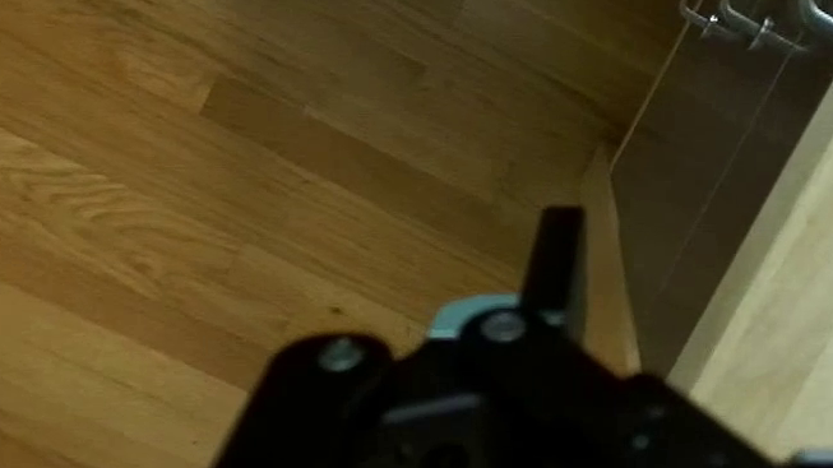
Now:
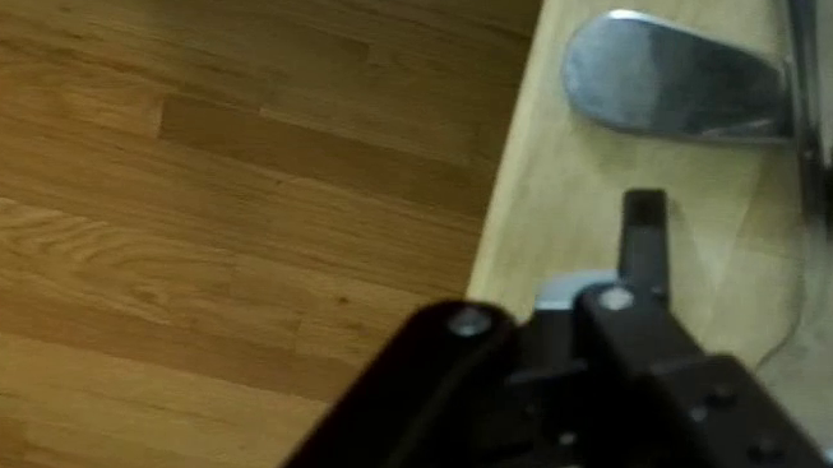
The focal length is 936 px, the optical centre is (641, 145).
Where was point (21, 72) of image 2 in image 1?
[83, 23]
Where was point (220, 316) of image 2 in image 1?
[209, 302]
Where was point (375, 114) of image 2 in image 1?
[415, 134]
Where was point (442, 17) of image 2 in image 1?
[501, 56]
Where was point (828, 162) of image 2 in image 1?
out of view
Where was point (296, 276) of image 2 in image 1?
[296, 276]
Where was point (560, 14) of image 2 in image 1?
out of view
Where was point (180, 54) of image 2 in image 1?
[243, 38]
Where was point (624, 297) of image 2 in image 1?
on the gripper
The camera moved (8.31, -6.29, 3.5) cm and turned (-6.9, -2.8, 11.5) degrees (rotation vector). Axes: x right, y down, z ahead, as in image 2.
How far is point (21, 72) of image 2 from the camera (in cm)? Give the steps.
Match in image 1: (83, 23)
Lens distortion: small
With the camera's turn undone = (83, 23) rotated by (6.9, 2.8, -11.5) degrees = (111, 21)
Parallax in x = 111 - 21 = 90 px
Pixels from centre = 111 - 641 = -530 px
Depth = (focal length · move right - pixels from centre · move ahead) / parallax = (936 · 8.31 - (-530) · 3.5) / 90 = (7778.16 - (-1855)) / 90 = 9633.16 / 90 = 107.0 cm
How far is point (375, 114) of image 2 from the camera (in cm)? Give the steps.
Match in image 1: (415, 134)
Lens distortion: small
With the camera's turn undone = (415, 134) rotated by (6.9, 2.8, -11.5) degrees = (453, 63)
Parallax in x = 453 - 375 = 78 px
Pixels from centre = 453 - 641 = -188 px
Depth = (focal length · move right - pixels from centre · move ahead) / parallax = (936 · 8.31 - (-188) · 3.5) / 78 = (7778.16 - (-658)) / 78 = 8436.16 / 78 = 108.2 cm
